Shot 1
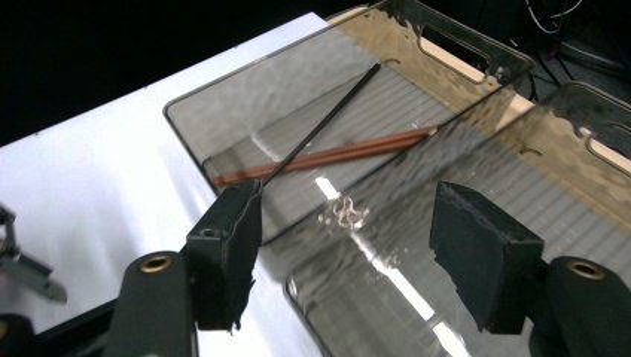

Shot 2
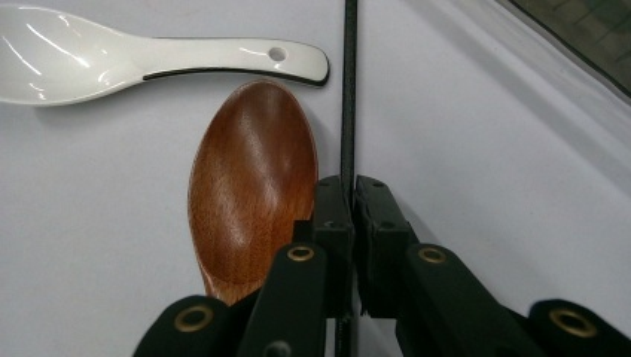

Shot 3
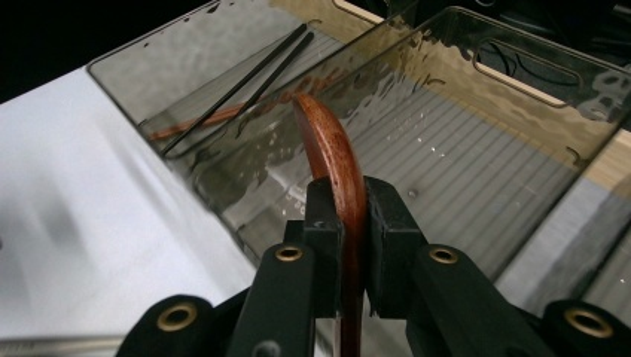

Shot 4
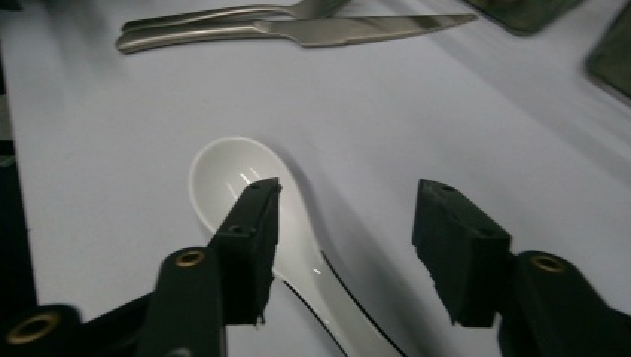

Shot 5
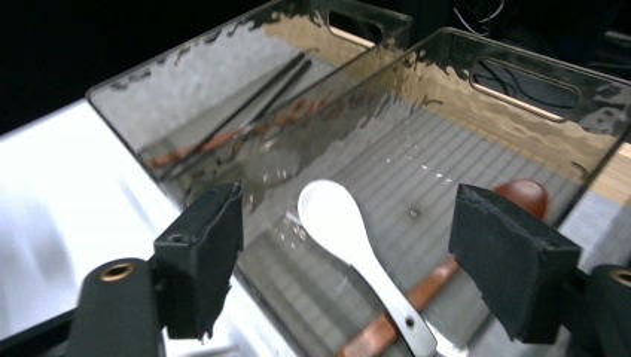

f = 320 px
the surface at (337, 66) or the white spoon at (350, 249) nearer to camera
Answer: The white spoon at (350, 249).
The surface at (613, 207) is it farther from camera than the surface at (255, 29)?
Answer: No.
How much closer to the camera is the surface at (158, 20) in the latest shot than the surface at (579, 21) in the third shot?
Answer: 56.4 cm.
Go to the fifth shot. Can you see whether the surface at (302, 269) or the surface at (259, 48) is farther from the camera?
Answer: The surface at (259, 48).
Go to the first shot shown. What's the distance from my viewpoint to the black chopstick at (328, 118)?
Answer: 33.3 cm.
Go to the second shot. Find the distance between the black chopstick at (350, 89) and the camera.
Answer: 12.3 cm.
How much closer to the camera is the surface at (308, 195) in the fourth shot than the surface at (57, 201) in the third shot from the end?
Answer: 14.6 cm.
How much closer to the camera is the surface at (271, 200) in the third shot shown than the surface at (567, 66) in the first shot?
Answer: 105.0 cm.
